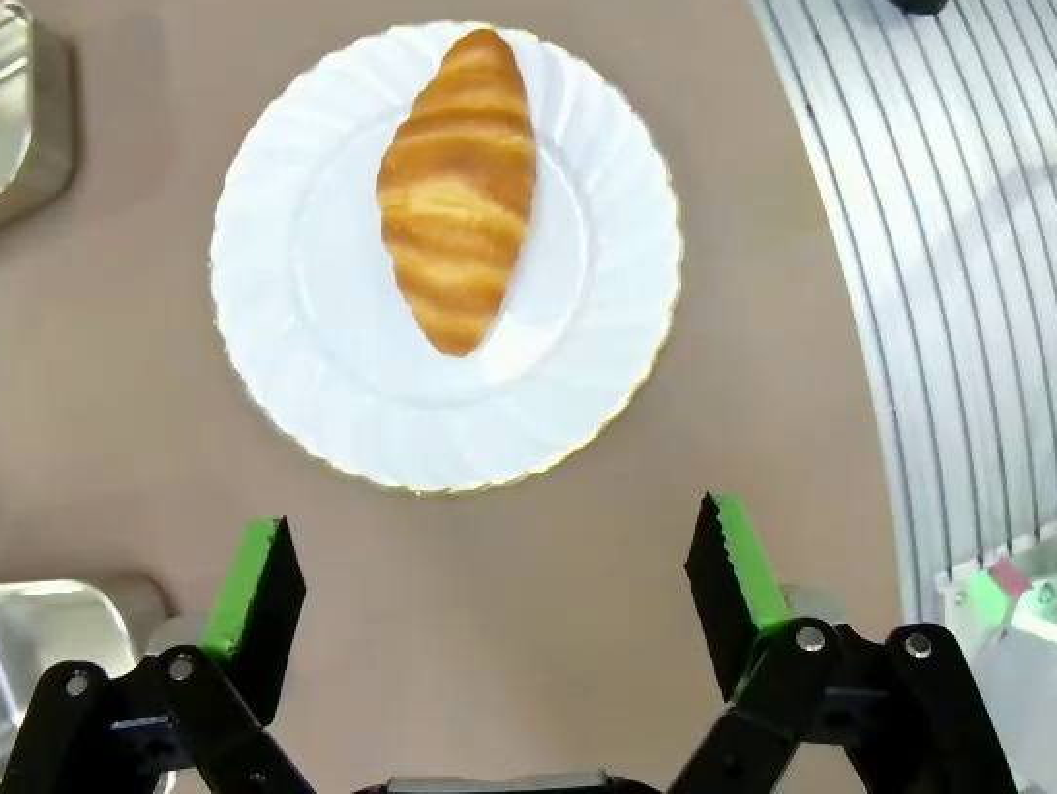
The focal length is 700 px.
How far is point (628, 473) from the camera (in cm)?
31.1
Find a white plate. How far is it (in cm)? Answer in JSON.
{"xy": [330, 349], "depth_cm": 32.7}
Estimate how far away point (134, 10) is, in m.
0.37
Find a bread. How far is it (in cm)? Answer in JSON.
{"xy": [457, 173], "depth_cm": 27.8}
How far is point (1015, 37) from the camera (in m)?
0.41
